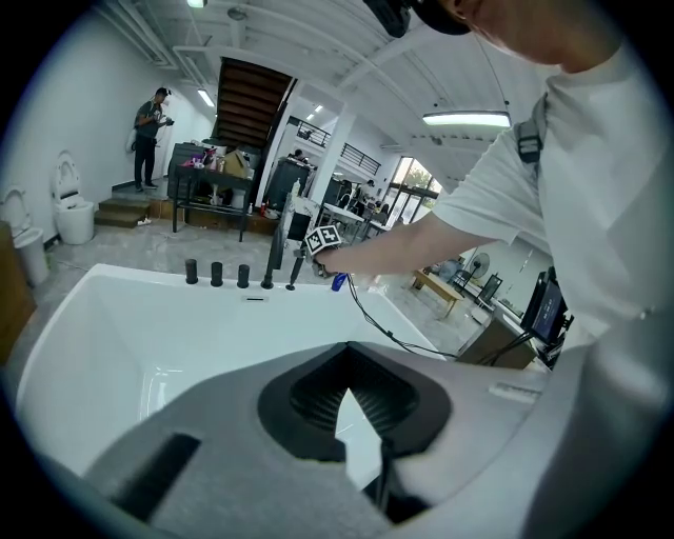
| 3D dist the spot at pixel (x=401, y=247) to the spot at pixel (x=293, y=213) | 217 centimetres |
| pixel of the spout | (x=277, y=247) |
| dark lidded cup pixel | not found |
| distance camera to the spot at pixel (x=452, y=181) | 378 centimetres |
